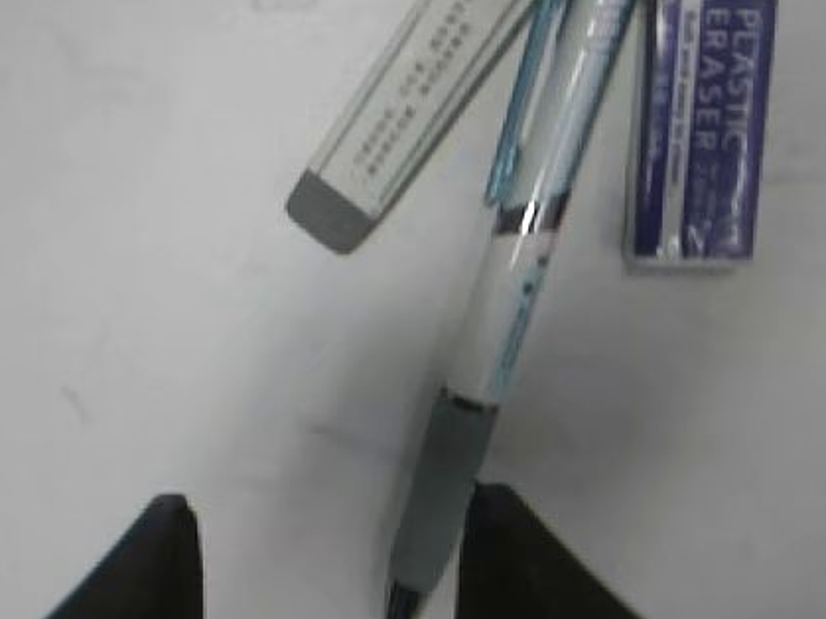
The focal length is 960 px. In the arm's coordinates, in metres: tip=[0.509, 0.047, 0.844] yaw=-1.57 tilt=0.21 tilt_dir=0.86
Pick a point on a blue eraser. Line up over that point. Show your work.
Blue eraser: at (706, 117)
Spot straight below the gripper: (382, 392)
Offset right in the picture ≈ 0.053 m
Offset up in the picture ≈ 0.052 m
Picture right, in the arm's axes = (cos(yaw), sin(yaw)) = (cos(-1.57), sin(-1.57)) = (0.001, -1.000)
Picture up, in the arm's axes = (-sin(yaw), cos(yaw)) = (1.000, 0.001)
Move = offset right × picture right + offset up × picture up = 0.053 × (0.001, -1.000) + 0.052 × (1.000, 0.001) = (0.052, -0.053) m
Goal = tip + move = (0.509, 0.047) + (0.052, -0.053) = (0.561, -0.006) m
Length of the move = √(0.052² + (-0.053)²) = 0.074 m
Lined up before the move (within 0.02 m)? 0.074 ≥ 0.02, so no
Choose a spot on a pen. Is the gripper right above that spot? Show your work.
Pen: at (525, 284)
Spot straight below the gripper: (382, 392)
Offset right in the picture ≈ 0.026 m
Offset up in the picture ≈ 0.023 m
Picture right, in the arm's axes = (cos(yaw), sin(yaw)) = (cos(-1.57), sin(-1.57)) = (0.001, -1.000)
Picture up, in the arm's axes = (-sin(yaw), cos(yaw)) = (1.000, 0.001)
Move = offset right × picture right + offset up × picture up = 0.026 × (0.001, -1.000) + 0.023 × (1.000, 0.001) = (0.023, -0.026) m
Goal = tip + move = (0.509, 0.047) + (0.023, -0.026) = (0.532, 0.021) m
Length of the move = √(0.023² + (-0.026)²) = 0.035 m
Lined up (within 0.02 m)? 0.035 ≥ 0.02, so no
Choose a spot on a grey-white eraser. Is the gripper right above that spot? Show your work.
Grey-white eraser: at (414, 95)
Spot straight below the gripper: (382, 392)
Offset right in the picture ≈ 0.005 m
Offset up in the picture ≈ 0.056 m
Picture right, in the arm's axes = (cos(yaw), sin(yaw)) = (cos(-1.57), sin(-1.57)) = (0.001, -1.000)
Picture up, in the arm's axes = (-sin(yaw), cos(yaw)) = (1.000, 0.001)
Move = offset right × picture right + offset up × picture up = 0.005 × (0.001, -1.000) + 0.056 × (1.000, 0.001) = (0.056, -0.005) m
Goal = tip + move = (0.509, 0.047) + (0.056, -0.005) = (0.565, 0.042) m
Length of the move = √(0.056² + (-0.005)²) = 0.056 m
Lined up (within 0.02 m)? 0.056 ≥ 0.02, so no
